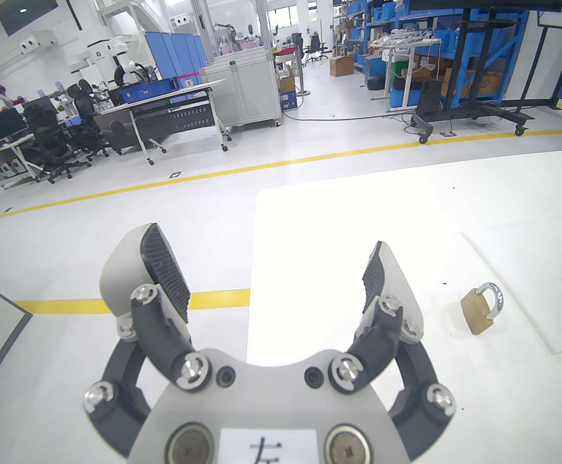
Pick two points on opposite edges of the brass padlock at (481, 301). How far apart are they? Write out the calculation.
Real span ≈ 4.1 cm
Endpoints: (475, 288), (492, 324)
Span in pixels = √((492 - 475)² + (324 - 288)²) = 40 px
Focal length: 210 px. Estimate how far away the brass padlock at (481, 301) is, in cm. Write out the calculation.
Depth = focal length × real span / span in pixels = 210 × 4.1 / 40 = 21.5 cm
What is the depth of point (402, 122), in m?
2.373
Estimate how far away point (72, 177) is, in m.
2.899
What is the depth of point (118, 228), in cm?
177.2
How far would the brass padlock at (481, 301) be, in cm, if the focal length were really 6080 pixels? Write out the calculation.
Depth = focal length × real span / span in pixels = 6080 × 4.1 / 40 = 623.2 cm
